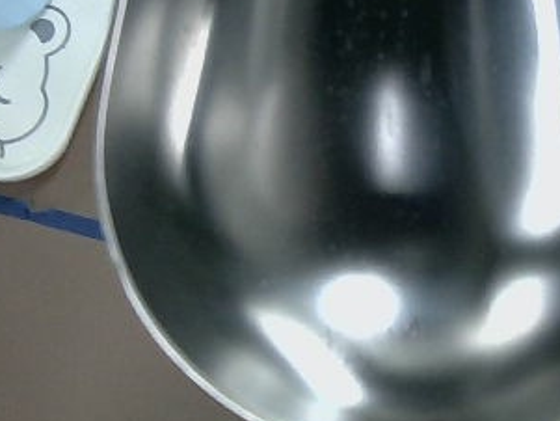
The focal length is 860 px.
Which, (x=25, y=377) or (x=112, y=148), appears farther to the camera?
(x=25, y=377)

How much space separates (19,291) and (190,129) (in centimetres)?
29.2

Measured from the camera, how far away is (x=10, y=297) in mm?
442

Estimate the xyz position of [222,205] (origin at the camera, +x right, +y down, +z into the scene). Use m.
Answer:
(-0.011, -0.001, 0.173)

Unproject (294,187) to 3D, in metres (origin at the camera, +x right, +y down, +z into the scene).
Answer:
(0.003, -0.005, 0.174)

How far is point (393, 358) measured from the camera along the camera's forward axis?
0.522 ft

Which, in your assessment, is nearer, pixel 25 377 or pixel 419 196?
pixel 419 196

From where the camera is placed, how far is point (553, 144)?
0.551 ft

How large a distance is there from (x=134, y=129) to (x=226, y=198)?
0.023m

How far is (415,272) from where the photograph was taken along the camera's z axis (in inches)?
6.55

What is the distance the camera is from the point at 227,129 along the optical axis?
0.178 m

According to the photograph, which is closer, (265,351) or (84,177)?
(265,351)

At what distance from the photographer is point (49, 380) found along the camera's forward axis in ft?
1.402

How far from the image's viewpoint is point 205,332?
162 millimetres

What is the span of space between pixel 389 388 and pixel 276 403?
0.021 metres

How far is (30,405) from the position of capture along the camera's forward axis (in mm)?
425

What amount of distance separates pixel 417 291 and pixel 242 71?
5.8 cm

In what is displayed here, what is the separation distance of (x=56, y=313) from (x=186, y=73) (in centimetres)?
28.3

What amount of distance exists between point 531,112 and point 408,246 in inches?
1.46

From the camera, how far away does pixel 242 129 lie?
0.582 ft

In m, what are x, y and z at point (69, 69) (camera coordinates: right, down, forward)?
(-0.112, -0.075, 0.468)
